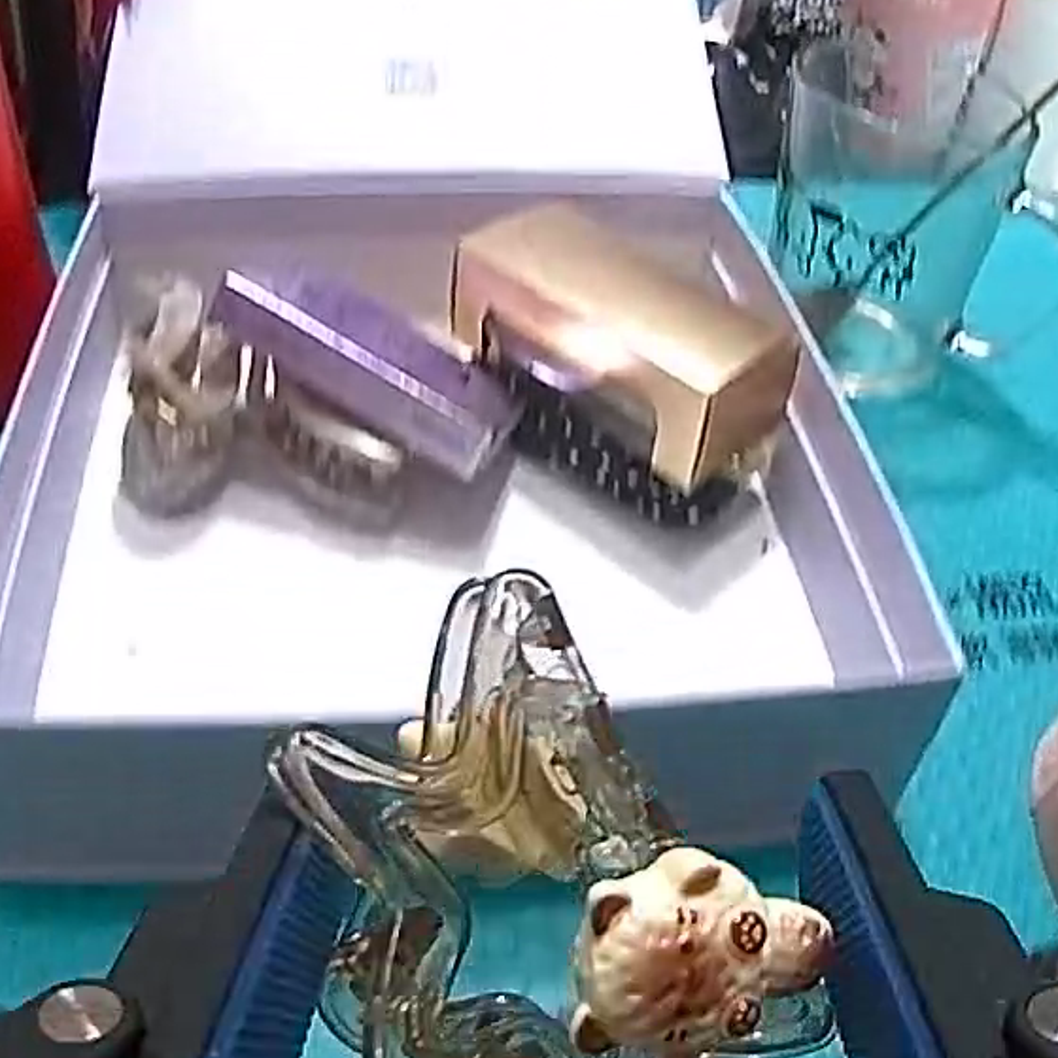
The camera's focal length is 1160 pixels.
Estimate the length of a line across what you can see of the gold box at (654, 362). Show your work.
Physical span ~ 11.0 cm
Endpoints: (456, 255), (778, 430)
Apparent span = sqrt((778 - 456)**2 + (430 - 255)**2) = 366 px
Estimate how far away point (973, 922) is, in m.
0.090
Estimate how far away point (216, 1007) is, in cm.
8.0
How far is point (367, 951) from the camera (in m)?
0.099
